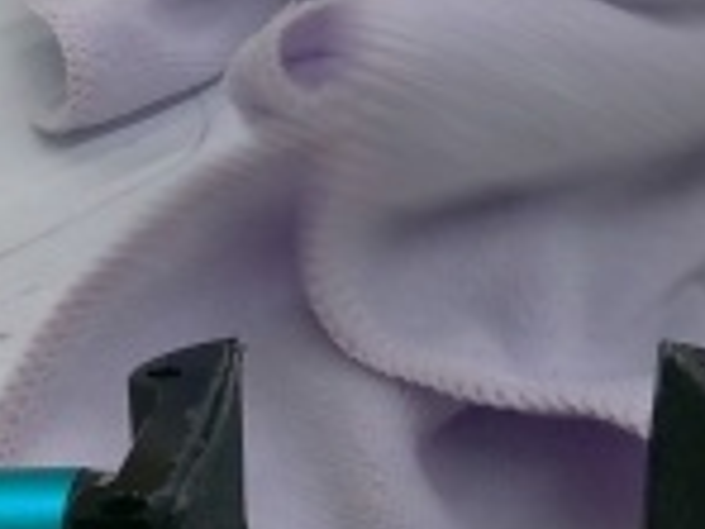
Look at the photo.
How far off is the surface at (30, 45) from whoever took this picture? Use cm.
25.0
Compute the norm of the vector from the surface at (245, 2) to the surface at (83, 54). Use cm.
4.9
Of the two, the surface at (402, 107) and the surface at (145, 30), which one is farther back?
surface at (145, 30)
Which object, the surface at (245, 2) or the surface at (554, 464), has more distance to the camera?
surface at (245, 2)
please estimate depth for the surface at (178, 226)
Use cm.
13.5
